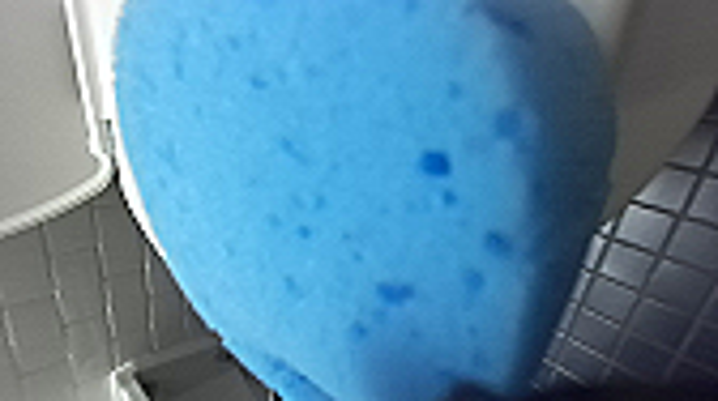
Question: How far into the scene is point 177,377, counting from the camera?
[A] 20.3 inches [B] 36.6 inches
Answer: B

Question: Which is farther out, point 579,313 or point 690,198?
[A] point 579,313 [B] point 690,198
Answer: A

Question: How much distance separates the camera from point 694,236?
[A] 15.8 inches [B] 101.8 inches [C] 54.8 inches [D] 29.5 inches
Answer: A

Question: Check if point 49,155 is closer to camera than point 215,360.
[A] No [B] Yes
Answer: B

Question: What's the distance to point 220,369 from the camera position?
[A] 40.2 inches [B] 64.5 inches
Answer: A

